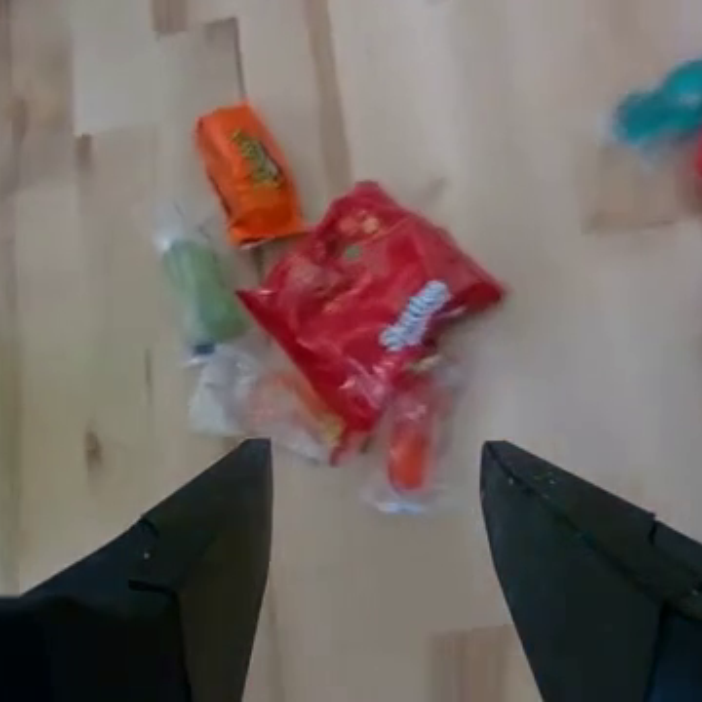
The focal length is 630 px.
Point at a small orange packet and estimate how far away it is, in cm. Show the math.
Pixel: (244, 162)
Edge pixels: (215, 186), (285, 162)
Apparent size = √((285 - 215)² + (186 - 162)²) = 74 px
Physical size ≈ 3.2 cm
Distance = focal length × physical size / apparent size = 630 × 3.2 / 74 = 27.2 cm
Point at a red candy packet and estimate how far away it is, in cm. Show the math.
Pixel: (375, 283)
Edge pixels: (299, 366), (438, 227)
Apparent size = √((438 - 299)² + (366 - 227)²) = 197 px
Physical size ≈ 7.5 cm
Distance = focal length × physical size / apparent size = 630 × 7.5 / 197 = 24.0 cm
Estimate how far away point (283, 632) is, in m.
0.24
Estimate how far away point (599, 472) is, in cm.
23.0
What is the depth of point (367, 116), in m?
0.28
